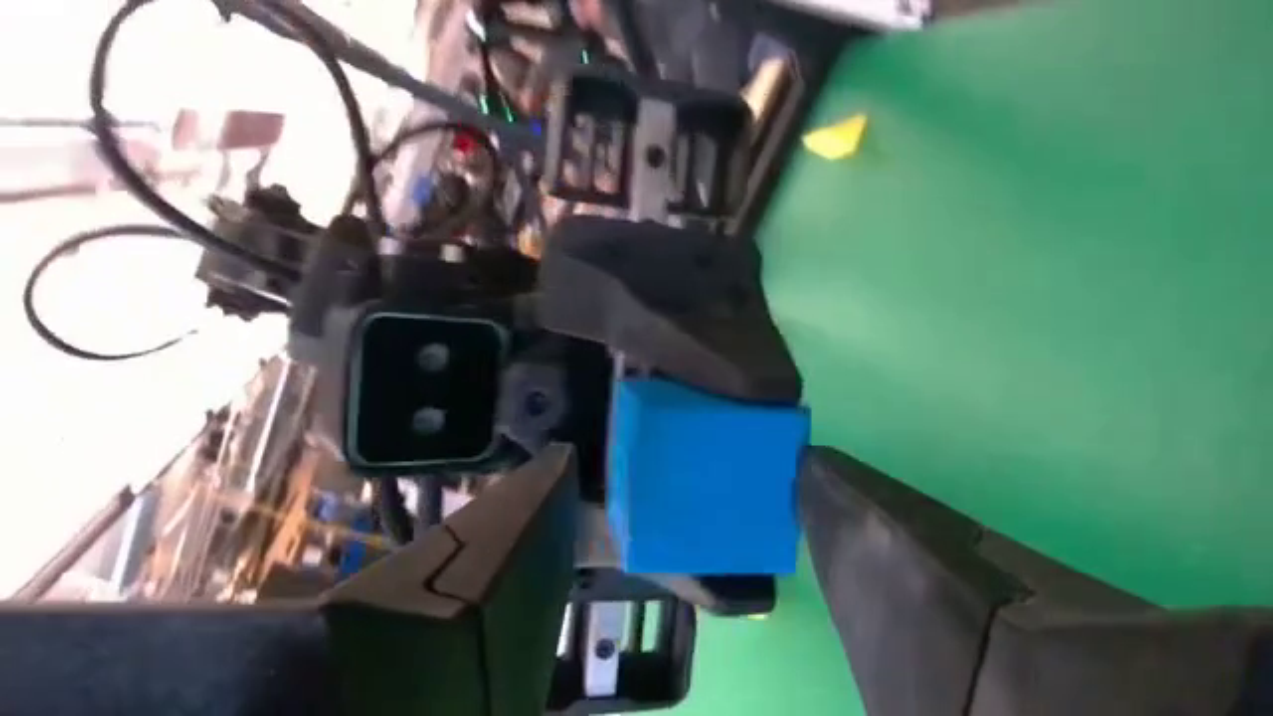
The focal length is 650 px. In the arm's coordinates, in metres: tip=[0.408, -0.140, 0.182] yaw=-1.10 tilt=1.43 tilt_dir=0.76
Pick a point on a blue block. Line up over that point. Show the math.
Blue block: pixel (705, 448)
Going straight down, the gripper lands at: (700, 476)
Gap right in the image ≈ 0.005 m
Gap up in the image ≈ 0.001 m
Image right, in the arm's axes = (cos(yaw), sin(yaw)) = (cos(-1.10), sin(-1.10)) = (0.454, -0.891)
Image up, in the arm's axes = (-sin(yaw), cos(yaw)) = (0.891, 0.454)
Move = gap right × image right + gap up × image up = 0.005 × (0.454, -0.891) + 0.001 × (0.891, 0.454) = (0.003, -0.004) m
New position = tip + move = (0.408, -0.140) + (0.003, -0.004) = (0.411, -0.144) m
Length of the move = √(0.003² + (-0.004)²) = 0.005 m
Lined up before moving (within 0.02 m)? 0.005 < 0.02, so yes
